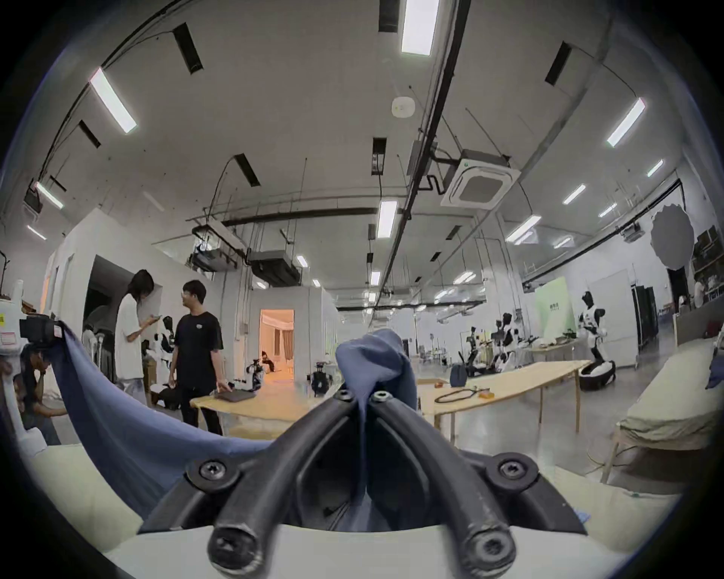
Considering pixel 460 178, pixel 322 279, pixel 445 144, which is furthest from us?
pixel 322 279

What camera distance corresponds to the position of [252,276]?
254.49 inches

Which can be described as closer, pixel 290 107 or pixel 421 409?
pixel 421 409

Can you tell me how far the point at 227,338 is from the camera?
5.211m

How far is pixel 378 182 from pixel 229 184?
4.122 meters

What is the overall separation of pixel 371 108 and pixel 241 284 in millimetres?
5701

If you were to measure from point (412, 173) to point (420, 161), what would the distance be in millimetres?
2390

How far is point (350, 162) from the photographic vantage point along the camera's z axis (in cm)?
460.0

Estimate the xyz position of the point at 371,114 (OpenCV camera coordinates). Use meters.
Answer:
(0.198, -3.469, 3.308)

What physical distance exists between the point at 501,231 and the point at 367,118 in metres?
5.722

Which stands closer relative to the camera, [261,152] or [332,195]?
[261,152]

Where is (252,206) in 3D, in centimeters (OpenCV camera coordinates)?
(-323.2, -246.5, 548.1)

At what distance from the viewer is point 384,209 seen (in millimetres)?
3577

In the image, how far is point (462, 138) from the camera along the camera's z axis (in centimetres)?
366.4

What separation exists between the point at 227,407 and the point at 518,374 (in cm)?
251.7

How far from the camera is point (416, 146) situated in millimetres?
4082

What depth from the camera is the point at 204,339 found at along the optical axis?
1.457m

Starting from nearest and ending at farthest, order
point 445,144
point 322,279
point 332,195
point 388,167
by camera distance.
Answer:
point 445,144
point 388,167
point 332,195
point 322,279

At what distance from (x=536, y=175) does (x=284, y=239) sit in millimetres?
8669

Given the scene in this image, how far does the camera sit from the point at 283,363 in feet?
20.115

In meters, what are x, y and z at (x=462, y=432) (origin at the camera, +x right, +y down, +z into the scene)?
(1.261, 1.803, 2.120)

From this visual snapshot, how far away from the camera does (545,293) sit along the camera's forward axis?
152.28 inches
